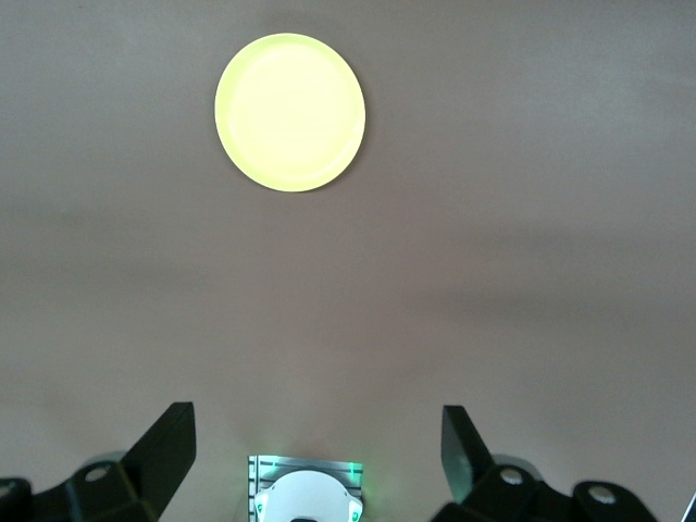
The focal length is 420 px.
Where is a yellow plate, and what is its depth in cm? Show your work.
Location: (288, 98)
Endpoints: (290, 34), (290, 190)
Apparent size = 190 - 34 = 156 px
Physical size ~ 18.5 cm
Depth = focal length * physical size / apparent size = 420 * 18.5 / 156 = 49.8 cm
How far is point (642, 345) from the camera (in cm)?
62.5
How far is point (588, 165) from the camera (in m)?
0.541
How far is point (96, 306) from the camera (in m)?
0.622
